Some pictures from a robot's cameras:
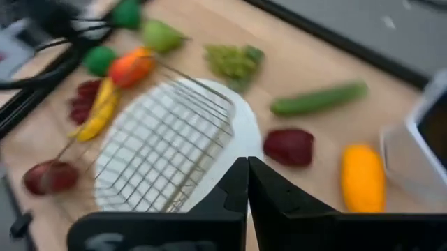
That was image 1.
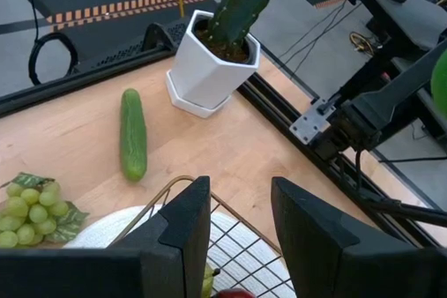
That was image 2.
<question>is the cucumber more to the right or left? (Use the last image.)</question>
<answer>left</answer>
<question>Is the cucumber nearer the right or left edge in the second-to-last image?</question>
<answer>right</answer>
